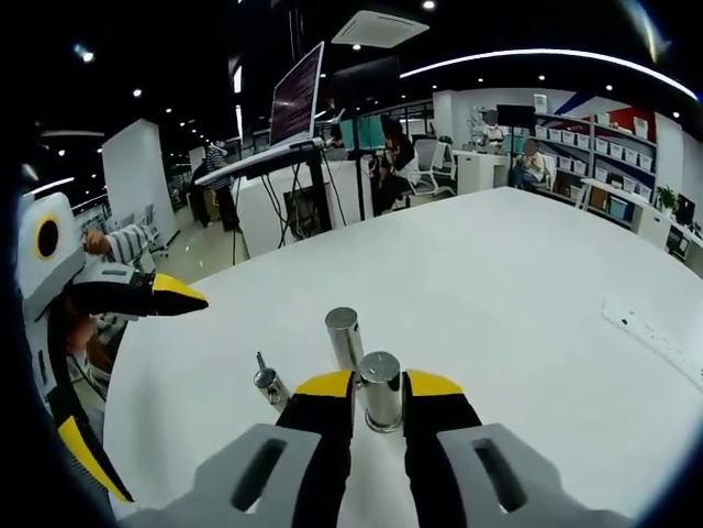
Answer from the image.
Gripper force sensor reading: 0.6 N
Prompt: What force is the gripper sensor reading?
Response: 0.6 N

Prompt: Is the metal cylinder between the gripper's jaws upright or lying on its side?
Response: It is standing upright.

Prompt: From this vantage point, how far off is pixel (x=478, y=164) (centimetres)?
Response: 267.5

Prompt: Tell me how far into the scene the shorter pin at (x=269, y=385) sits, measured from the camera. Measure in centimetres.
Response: 9.7

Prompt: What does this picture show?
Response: A robot gripper with yellow-tipped jaws is at a shiny metal cylinder on a white table, with other metal parts nearby and a busy office in the background.

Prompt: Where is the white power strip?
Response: It is on the right side of the white table.

